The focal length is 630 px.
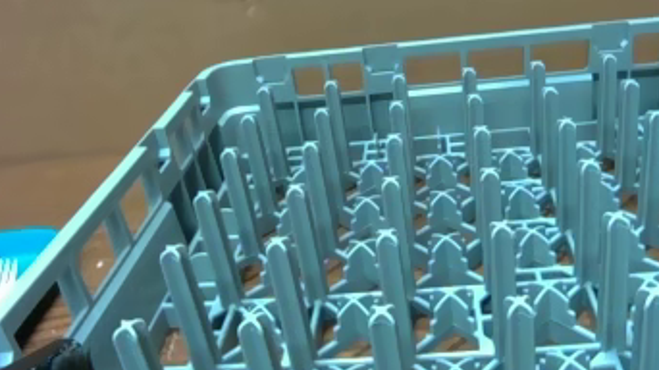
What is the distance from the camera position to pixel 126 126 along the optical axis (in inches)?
26.12

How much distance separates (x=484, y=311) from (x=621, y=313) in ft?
0.274

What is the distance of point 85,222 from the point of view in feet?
1.018

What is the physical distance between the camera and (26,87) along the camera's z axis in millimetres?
652

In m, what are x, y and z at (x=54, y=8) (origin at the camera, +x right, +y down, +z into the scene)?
(-0.259, -0.168, 0.608)

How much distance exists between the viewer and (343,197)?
1.621 feet

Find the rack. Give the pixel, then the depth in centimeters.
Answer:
(546,245), 38.8 centimeters

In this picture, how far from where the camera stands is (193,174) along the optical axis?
462mm

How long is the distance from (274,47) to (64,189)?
0.792ft

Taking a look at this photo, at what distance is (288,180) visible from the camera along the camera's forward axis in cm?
53.2

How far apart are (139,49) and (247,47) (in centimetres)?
10.6

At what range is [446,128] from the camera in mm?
515

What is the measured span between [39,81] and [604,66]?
0.535 m

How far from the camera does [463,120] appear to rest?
1.678 ft

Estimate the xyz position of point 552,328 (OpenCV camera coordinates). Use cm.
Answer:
(12.2, 7.8, 33.5)

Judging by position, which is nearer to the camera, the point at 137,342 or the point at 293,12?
the point at 137,342

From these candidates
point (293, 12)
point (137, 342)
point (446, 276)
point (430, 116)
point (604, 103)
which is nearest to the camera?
point (137, 342)

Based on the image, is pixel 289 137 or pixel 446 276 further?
pixel 289 137
